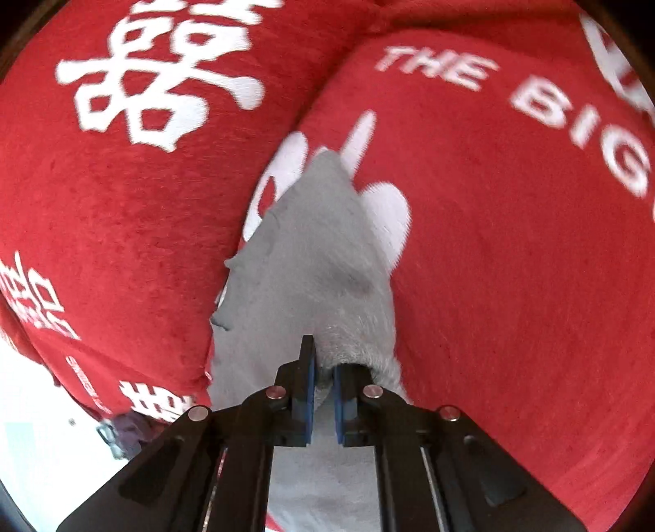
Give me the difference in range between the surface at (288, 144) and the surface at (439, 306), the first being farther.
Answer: about 113mm
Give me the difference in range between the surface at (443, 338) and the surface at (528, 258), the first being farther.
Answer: about 30mm
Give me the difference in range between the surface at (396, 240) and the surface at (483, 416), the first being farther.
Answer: about 46mm
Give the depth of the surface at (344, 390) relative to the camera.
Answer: about 86mm
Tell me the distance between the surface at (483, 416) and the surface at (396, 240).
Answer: about 105mm
